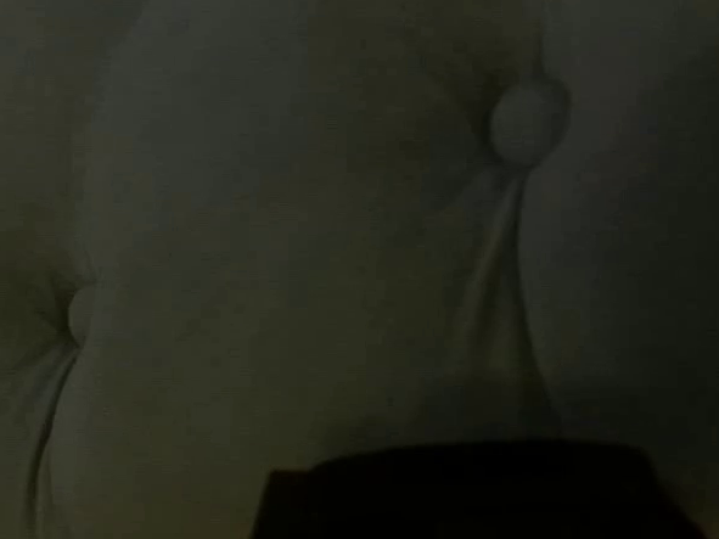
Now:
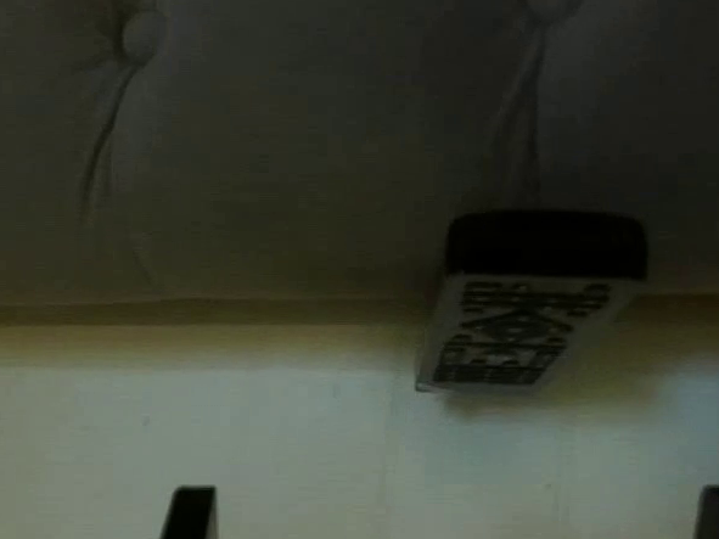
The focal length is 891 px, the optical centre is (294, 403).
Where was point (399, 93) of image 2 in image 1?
[338, 317]
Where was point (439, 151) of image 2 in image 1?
[405, 386]
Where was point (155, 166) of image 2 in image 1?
[91, 469]
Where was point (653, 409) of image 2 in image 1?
out of view
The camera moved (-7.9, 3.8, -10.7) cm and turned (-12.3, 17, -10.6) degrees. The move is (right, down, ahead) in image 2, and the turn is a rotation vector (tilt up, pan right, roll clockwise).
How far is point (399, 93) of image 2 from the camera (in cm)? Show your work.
Match in image 1: (338, 317)
Lens distortion: small
Corrected for the turn = (338, 317) rotated by (12.3, -17, 10.6) degrees = (101, 96)
Parallax in x = 101 - 399 = -298 px
Pixels from centre = 101 - 294 = -193 px
Depth = (focal length · move right - pixels from centre · move ahead) / parallax = (891 · (-7.9) - (-193) · (-10.7)) / (-298) = (-7038.9 - 2065.1) / (-298) = -9104 / (-298) = 30.6 cm
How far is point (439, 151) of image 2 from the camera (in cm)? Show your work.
Match in image 1: (405, 386)
Lens distortion: small
Corrected for the turn = (405, 386) rotated by (12.3, -17, 10.6) degrees = (158, 186)
Parallax in x = 158 - 439 = -281 px
Pixels from centre = 158 - 294 = -136 px
Depth = (focal length · move right - pixels from centre · move ahead) / parallax = (891 · (-7.9) - (-136) · (-10.7)) / (-281) = (-7038.9 - 1455.2) / (-281) = -8494.1 / (-281) = 30.2 cm
